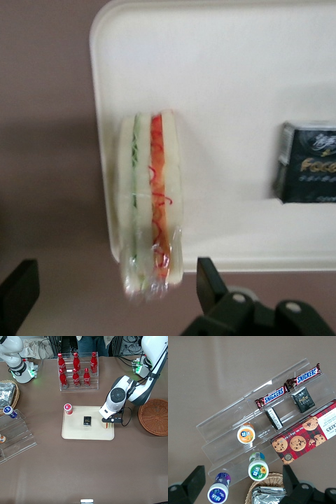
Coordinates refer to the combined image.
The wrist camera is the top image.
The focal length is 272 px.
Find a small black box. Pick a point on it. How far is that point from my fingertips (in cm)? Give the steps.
Where the fingertips would meet: at (132, 258), depth ≈ 16.3 cm
Small black box: at (316, 171), depth ≈ 24.1 cm
Forward = object depth − fingertip depth = 24.1 − 16.3 = 7.8 cm
Right of the fingertips ≈ 15.8 cm
Down from the fingertips ≈ -5.2 cm
Straight-line distance = √(forward² + right² + down²) = √(7.8² + 15.8² + (-5.2)²) = 18.4 cm
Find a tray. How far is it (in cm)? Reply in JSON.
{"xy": [242, 77], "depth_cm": 23.9}
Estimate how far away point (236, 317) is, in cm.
9.3
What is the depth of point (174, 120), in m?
0.235
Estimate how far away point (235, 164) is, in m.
0.269
